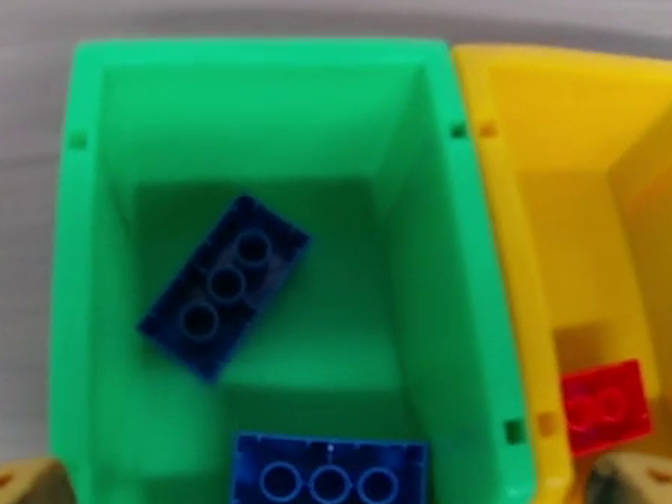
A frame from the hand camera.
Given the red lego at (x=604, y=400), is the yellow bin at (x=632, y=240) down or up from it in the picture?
Up.
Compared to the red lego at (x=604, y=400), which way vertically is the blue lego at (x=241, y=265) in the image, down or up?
Up.
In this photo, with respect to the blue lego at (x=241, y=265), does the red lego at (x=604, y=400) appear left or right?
Right.
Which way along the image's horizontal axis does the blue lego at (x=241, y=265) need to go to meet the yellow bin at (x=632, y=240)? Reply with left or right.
Right.
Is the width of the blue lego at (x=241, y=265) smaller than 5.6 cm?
Yes.
